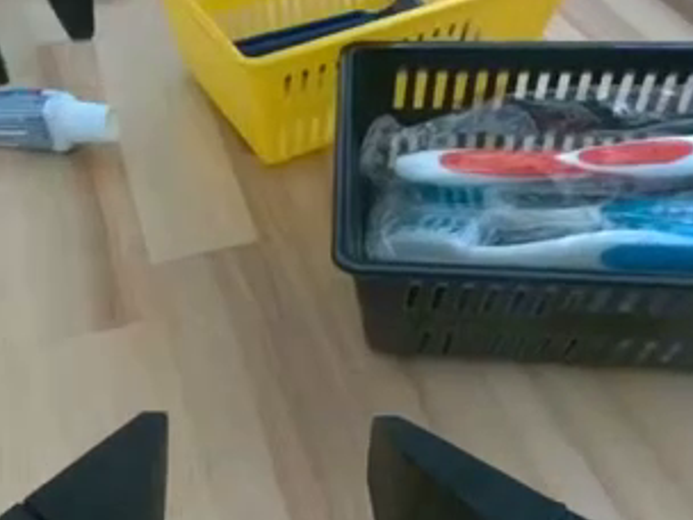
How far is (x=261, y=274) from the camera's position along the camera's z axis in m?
0.27

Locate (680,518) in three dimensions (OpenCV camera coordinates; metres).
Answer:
(0.088, 0.070, 0.211)

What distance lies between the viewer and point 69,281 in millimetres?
257

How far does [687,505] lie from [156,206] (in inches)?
7.95

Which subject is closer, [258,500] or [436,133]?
[258,500]

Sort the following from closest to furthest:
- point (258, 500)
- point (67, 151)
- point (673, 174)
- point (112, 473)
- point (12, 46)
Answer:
point (112, 473) < point (258, 500) < point (673, 174) < point (67, 151) < point (12, 46)

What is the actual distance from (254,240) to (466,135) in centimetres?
8.2

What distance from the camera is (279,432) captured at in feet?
0.72

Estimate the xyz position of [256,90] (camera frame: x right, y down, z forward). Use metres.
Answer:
(-0.033, -0.060, 0.268)

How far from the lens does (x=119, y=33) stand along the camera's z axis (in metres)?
0.38

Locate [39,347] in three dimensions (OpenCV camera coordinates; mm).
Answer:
(-103, 29, 235)

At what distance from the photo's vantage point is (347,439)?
0.721 feet

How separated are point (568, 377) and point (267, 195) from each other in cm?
12.8

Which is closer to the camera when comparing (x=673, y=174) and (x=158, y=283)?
(x=673, y=174)

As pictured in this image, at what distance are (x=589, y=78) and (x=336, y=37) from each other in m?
0.09

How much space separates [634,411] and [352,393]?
0.272 ft

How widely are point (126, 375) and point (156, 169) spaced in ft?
0.34

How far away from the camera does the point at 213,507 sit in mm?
201

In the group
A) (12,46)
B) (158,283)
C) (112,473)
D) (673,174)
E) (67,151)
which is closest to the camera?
(112,473)

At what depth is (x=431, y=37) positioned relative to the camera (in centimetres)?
29.4

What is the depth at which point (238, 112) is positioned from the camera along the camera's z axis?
302mm

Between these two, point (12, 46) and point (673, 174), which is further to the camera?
point (12, 46)

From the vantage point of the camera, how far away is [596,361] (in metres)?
0.24
